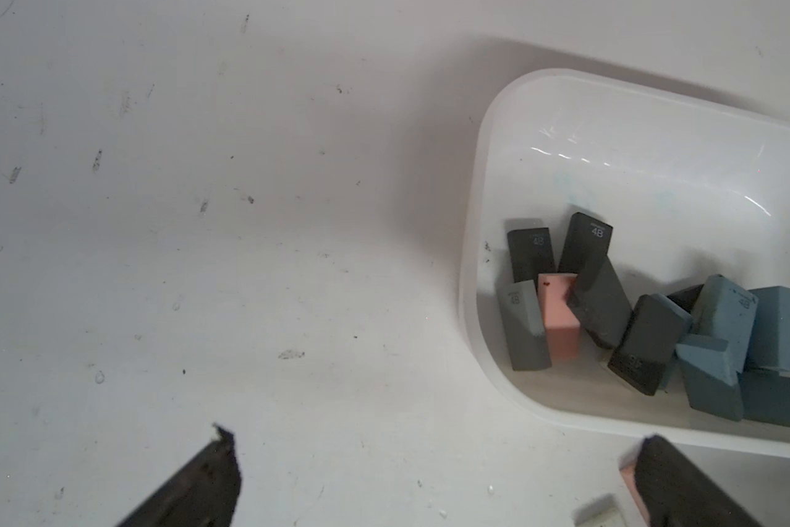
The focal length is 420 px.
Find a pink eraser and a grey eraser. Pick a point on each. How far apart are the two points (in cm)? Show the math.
Pink eraser: at (564, 330), depth ≈ 23.3 cm
Grey eraser: at (769, 348), depth ≈ 23.6 cm
Difference across the image ≈ 11.8 cm
Depth difference = 23.6 − 23.3 = 0.3 cm
Distance = √(difference across the image² + depth difference²) = √(11.8² + 0.3²) = 11.8 cm
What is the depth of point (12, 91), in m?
0.237
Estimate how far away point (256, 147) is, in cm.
25.1
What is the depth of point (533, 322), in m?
0.223
